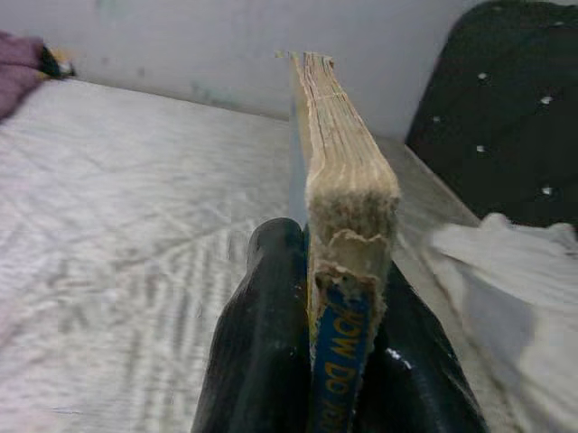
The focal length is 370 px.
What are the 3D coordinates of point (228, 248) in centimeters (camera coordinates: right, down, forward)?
(-11.8, 6.1, 68.9)

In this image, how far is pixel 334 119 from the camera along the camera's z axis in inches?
3.48

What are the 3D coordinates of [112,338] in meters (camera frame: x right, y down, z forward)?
(-0.236, 0.162, 0.480)

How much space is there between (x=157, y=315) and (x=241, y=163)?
552mm

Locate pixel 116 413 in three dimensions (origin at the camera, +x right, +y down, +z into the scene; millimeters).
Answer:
(-196, 221, 407)

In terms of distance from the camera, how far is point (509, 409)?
1.758 feet

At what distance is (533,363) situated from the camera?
1.635 feet

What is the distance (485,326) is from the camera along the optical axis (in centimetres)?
59.7

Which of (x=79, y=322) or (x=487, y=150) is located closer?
(x=79, y=322)

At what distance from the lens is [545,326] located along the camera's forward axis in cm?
52.0

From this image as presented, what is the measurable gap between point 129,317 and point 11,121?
27.76 inches

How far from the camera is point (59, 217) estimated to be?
2.132ft

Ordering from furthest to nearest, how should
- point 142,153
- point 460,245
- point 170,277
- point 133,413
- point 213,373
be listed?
1. point 142,153
2. point 460,245
3. point 170,277
4. point 133,413
5. point 213,373

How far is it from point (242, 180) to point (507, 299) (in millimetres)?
616

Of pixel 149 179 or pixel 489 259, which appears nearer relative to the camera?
pixel 489 259

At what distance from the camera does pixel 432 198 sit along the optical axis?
1105 millimetres

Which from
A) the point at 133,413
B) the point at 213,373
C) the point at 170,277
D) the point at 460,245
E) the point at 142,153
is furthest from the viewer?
the point at 142,153

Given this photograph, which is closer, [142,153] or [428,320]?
[428,320]

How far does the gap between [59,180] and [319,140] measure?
823 mm

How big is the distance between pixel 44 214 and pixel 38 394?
1.156 ft

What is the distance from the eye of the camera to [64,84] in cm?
116.4

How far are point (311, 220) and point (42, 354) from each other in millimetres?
518

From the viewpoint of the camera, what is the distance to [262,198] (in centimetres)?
86.9
